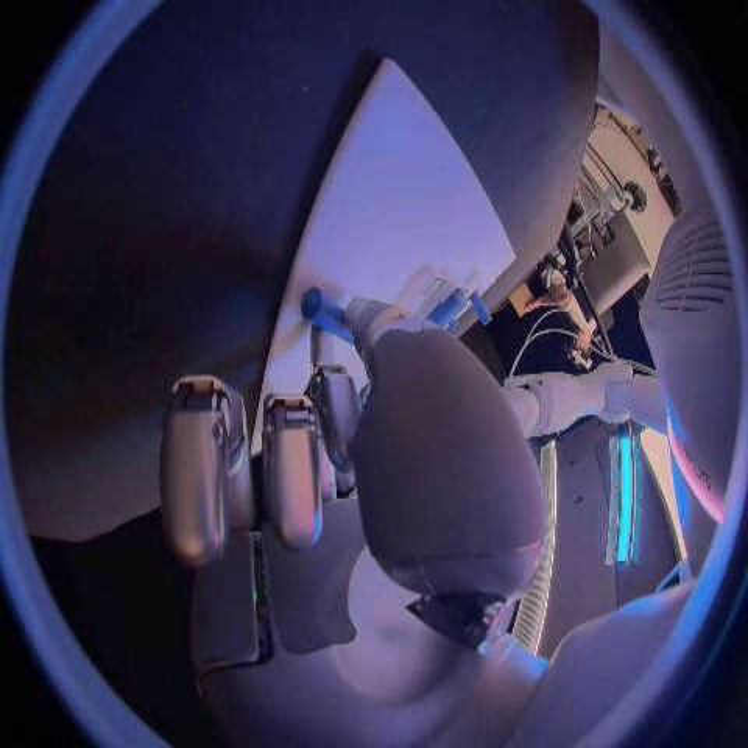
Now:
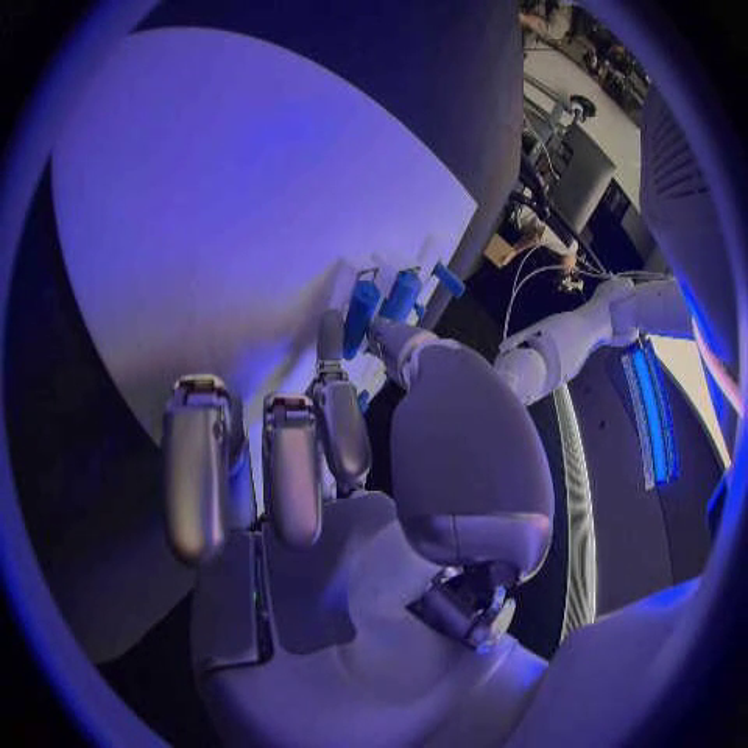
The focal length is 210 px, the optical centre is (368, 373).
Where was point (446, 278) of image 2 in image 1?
[478, 305]
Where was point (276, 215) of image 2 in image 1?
[413, 226]
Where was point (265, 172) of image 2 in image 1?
[421, 201]
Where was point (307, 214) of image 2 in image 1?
[425, 232]
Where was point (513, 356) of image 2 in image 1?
[513, 393]
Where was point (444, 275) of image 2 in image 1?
[477, 302]
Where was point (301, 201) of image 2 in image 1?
[426, 224]
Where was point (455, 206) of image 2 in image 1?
[496, 250]
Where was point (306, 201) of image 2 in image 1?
[428, 225]
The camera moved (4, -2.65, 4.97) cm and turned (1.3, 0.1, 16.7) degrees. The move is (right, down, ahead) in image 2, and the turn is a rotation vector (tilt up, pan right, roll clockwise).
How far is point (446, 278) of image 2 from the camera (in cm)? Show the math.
Same point in image 1: (478, 305)
Lens distortion: too large to triangulate
Estimated depth ≈ 23.3 cm
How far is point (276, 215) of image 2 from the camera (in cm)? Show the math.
Same point in image 1: (413, 226)
Lens distortion: too large to triangulate
Estimated depth ≈ 6.5 cm
